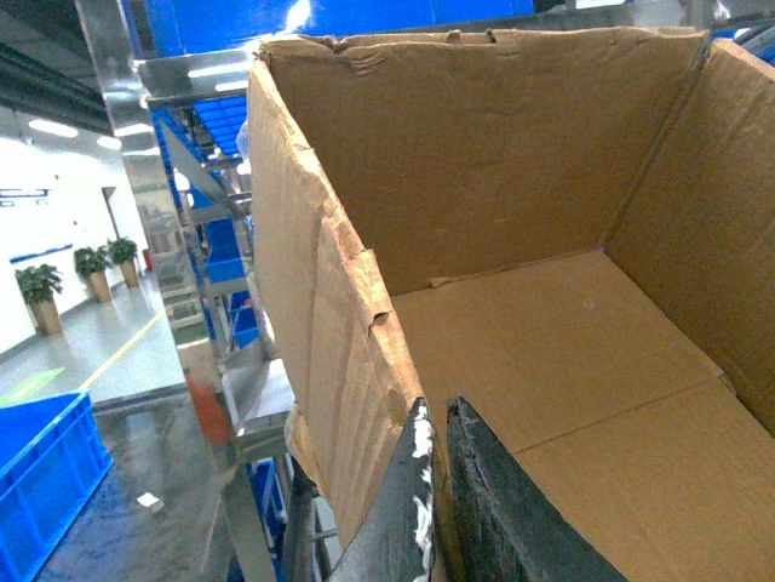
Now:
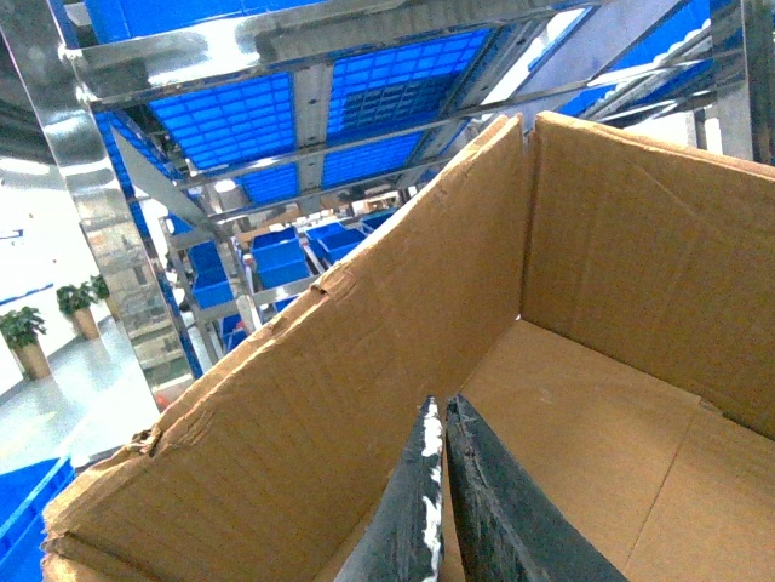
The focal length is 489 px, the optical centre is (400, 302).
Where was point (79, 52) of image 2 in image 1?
[143, 63]
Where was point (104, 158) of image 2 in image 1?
[154, 146]
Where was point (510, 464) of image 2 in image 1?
on the gripper
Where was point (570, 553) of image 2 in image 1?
on the gripper
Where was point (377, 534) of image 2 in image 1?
on the gripper
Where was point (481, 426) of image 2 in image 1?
on the gripper
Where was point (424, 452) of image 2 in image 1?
on the gripper
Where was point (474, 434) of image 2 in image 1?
on the gripper
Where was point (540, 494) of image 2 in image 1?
on the gripper
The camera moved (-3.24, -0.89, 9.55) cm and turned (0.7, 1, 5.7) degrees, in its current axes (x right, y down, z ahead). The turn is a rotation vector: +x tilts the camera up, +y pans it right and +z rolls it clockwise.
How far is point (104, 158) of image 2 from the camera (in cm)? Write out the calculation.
Same point in image 1: (154, 146)
Lens distortion: small
Corrected for the turn = (154, 146) rotated by (-0.7, -1, -5.7) degrees = (130, 177)
Shift in x = 130 − 104 = 26 px
Pixels from centre = 130 − 400 = -270 px
Depth = (focal length × move right − pixels from centre × move ahead) / shift = (489 × (-3.24) − (-270) × 9.55) / 26 = (-1584.36 − (-2578.5)) / 26 = 994.14 / 26 = 38.2 cm
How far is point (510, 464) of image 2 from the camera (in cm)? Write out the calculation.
Same point in image 1: it moves with the camera, so can't triangulate
Estimated depth ≈ 7.7 cm
